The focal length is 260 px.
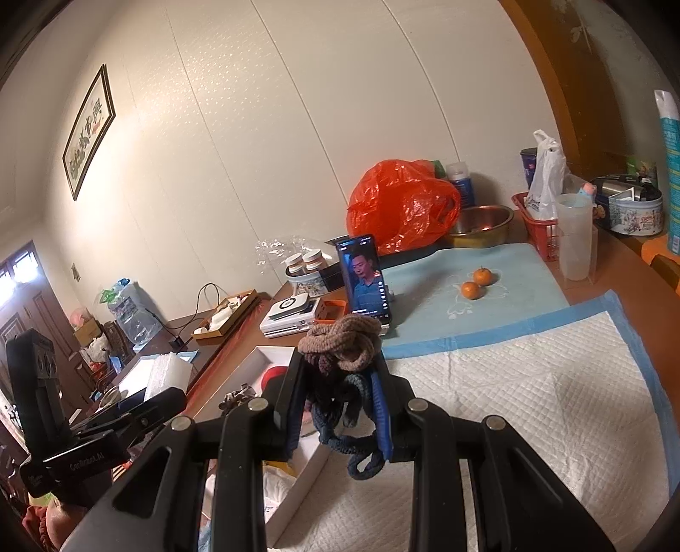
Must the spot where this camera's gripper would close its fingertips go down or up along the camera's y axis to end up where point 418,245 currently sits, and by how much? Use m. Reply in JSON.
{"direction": "up", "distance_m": 0.130}

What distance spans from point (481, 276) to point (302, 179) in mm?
649

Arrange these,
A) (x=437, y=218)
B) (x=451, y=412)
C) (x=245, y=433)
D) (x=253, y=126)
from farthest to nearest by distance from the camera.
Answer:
(x=253, y=126) → (x=437, y=218) → (x=451, y=412) → (x=245, y=433)

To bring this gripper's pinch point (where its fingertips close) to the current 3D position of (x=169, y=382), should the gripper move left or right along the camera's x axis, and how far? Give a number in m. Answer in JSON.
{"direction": "left", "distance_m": 0.119}

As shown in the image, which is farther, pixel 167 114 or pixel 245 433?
pixel 167 114

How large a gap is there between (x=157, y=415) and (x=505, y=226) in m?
0.64

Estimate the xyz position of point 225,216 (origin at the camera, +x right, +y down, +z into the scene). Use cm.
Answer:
(-46.0, -28.9, 97.9)

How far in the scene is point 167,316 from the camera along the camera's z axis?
1486mm

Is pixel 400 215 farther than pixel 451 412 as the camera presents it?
Yes

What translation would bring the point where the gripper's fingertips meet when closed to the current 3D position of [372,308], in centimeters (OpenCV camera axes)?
(6.1, 0.3, 33.2)

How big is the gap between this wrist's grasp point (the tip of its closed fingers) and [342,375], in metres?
0.03

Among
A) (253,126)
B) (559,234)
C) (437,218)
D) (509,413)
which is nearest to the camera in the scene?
(509,413)

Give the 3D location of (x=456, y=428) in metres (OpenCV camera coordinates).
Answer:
(0.037, 0.044, 0.066)

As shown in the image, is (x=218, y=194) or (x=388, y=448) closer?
(x=388, y=448)

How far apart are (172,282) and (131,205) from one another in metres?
0.53

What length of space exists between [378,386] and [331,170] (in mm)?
815

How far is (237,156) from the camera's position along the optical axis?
0.83 m

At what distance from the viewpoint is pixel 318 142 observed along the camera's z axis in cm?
74.8

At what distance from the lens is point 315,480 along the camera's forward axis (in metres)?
0.25

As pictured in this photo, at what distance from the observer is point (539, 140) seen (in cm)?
37.5

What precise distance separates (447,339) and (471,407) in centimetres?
13.4

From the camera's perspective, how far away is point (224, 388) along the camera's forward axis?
428 mm

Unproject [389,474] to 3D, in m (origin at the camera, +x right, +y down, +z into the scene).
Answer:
(0.057, 0.204, 0.228)

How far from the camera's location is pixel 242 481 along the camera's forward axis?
0.147ft

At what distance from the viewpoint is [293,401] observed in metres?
0.08

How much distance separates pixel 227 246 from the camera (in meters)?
1.05

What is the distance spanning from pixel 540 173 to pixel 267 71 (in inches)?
34.11
